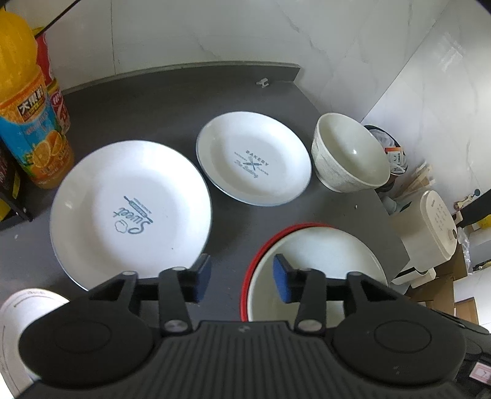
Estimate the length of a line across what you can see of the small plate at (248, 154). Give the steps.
True span ≈ 17.7 cm
Edges: (200, 131), (307, 185)
Span in pixels = √((307 − 200)² + (185 − 131)²) = 120 px
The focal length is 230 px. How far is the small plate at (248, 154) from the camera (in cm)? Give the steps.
Depth = focal length × true span / span in pixels = 230 × 17.7 / 120 = 33.9 cm
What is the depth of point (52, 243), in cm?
19.6
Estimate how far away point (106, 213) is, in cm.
26.4
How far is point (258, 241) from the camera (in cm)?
30.7
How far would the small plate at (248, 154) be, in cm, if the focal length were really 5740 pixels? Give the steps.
Depth = focal length × true span / span in pixels = 5740 × 17.7 / 120 = 846.6 cm
